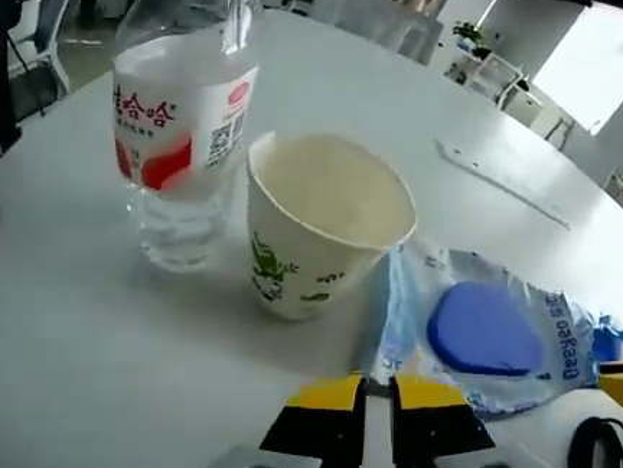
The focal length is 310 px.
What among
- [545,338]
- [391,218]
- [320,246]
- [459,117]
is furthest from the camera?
[459,117]

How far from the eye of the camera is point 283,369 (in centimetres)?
14.3

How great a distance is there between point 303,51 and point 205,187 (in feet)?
1.571

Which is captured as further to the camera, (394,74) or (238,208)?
(394,74)

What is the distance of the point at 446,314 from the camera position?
0.174 metres

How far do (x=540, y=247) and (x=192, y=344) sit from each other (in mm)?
377

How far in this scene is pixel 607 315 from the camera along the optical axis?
0.226m

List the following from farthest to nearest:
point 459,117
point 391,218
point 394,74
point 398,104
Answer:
point 394,74 > point 459,117 > point 398,104 > point 391,218

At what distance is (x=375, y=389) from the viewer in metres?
0.145

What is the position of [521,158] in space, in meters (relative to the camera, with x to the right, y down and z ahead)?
(0.426, -0.166, 0.510)

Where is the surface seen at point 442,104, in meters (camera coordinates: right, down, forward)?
(0.249, -0.264, 0.532)

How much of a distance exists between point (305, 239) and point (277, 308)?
0.062m

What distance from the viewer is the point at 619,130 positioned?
1624 millimetres

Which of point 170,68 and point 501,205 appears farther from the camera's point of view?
point 501,205

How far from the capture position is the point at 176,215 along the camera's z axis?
0.414 ft

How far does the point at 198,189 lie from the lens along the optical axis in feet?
0.382

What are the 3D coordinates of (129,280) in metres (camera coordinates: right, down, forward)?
(-0.104, 0.024, 0.148)

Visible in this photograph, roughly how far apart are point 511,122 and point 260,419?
37.88 inches

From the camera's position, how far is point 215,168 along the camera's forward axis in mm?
116

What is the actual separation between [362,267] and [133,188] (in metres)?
0.105

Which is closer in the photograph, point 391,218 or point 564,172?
point 391,218

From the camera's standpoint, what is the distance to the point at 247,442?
114mm

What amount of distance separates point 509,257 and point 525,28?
5381 mm
